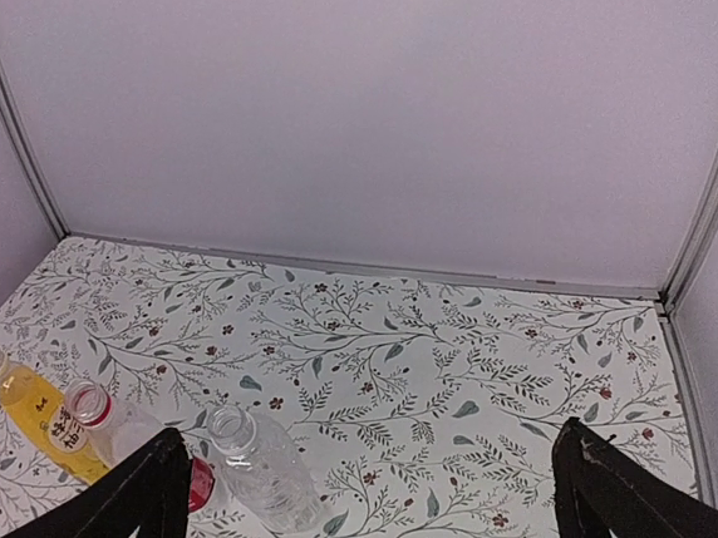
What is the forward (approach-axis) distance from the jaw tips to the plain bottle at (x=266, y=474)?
0.095 m
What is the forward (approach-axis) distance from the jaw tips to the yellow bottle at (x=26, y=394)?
0.134 m
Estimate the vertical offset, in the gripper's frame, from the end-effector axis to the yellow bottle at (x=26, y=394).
down by 0.163 m
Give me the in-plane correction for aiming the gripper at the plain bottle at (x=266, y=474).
left by 0.065 m, then down by 0.161 m
